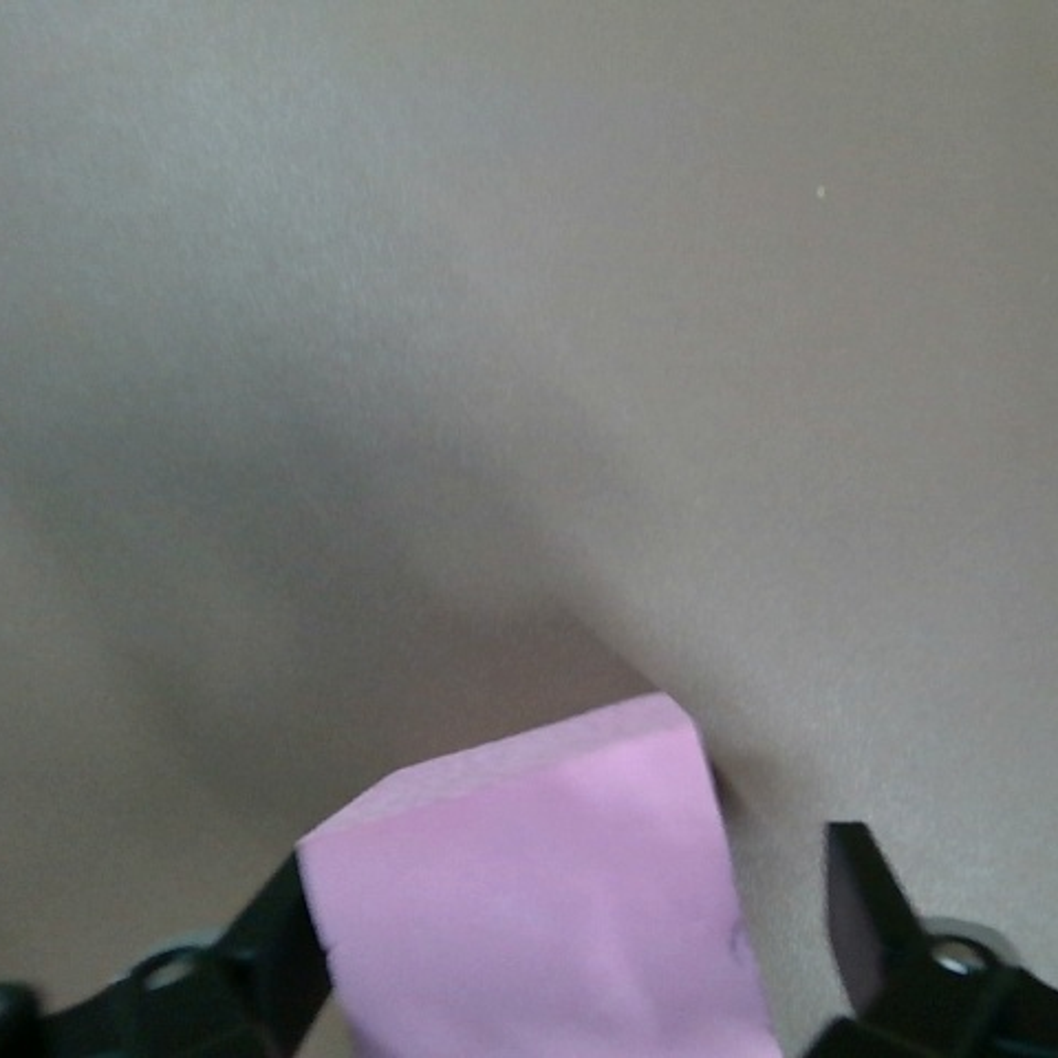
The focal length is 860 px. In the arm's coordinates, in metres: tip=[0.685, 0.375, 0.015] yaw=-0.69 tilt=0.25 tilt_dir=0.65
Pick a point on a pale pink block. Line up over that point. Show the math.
Pale pink block: at (523, 898)
Where the gripper would land: (592, 842)
Offset right in the picture ≈ -0.009 m
Offset up in the picture ≈ 0.003 m
Picture right, in the arm's axes = (cos(yaw), sin(yaw)) = (cos(-0.69), sin(-0.69)) = (0.771, -0.637)
Picture up, in the arm's axes = (-sin(yaw), cos(yaw)) = (0.637, 0.771)
Move = offset right × picture right + offset up × picture up = -0.009 × (0.771, -0.637) + 0.003 × (0.637, 0.771) = (-0.005, 0.008) m
New position = tip + move = (0.685, 0.375) + (-0.005, 0.008) = (0.680, 0.383) m
Length of the move = √((-0.005)² + 0.008²) = 0.009 m
Already lined up (within 0.02 m)? 0.009 < 0.02, so yes
